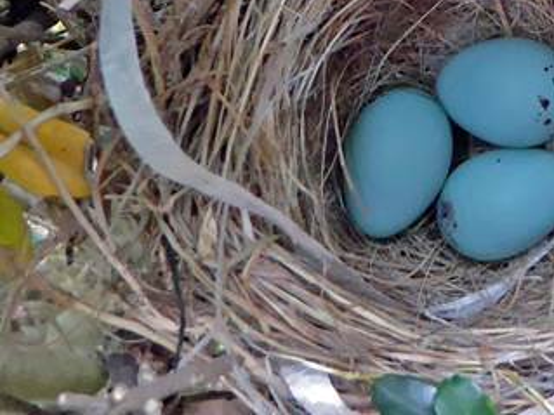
From the viewpoint of this photo, the speckled blue egg near (395, 162) is 282mm away.
The image puts the surface at (79, 195) at a depth of 235mm.
From the speckled blue egg near (395, 162) to the surface at (79, 195) it is 62mm.
The surface at (534, 280) has a depth from the camera of 281mm.
Relative to the camera, the surface at (403, 231) sits at a depth of 295mm.
The surface at (534, 280) and the surface at (403, 231) are 26mm apart.
